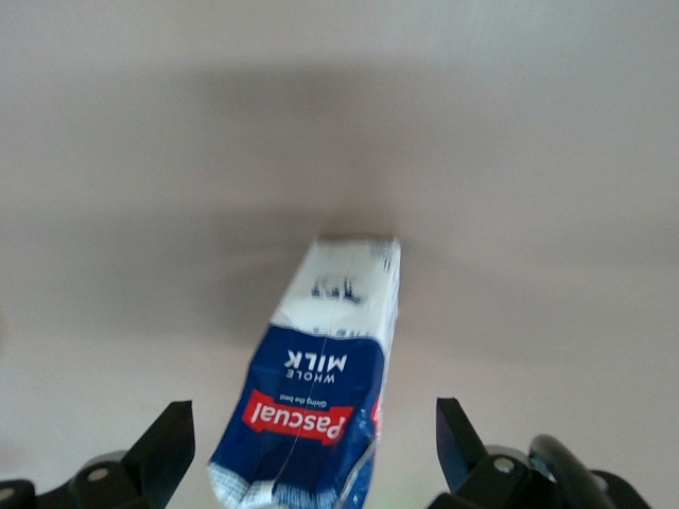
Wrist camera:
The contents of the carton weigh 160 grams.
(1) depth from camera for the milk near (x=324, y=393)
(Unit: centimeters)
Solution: Its depth is about 17.6 cm.
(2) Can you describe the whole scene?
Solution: A blue and white milk carton with a red brand label rests on a plain, pale surface, its printing upside down to the camera. Black gripper jaws reach in from the lower left and lower right. Soft shadows spread across the surface behind the carton.
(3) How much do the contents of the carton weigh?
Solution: 160 grams
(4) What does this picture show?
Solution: A blue and white carton of Pascual whole milk lies on a pale surface near two black gripper jaws.
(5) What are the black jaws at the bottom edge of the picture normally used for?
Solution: Gripping and holding objects
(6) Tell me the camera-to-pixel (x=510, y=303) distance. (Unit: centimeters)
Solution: 34.2 cm.
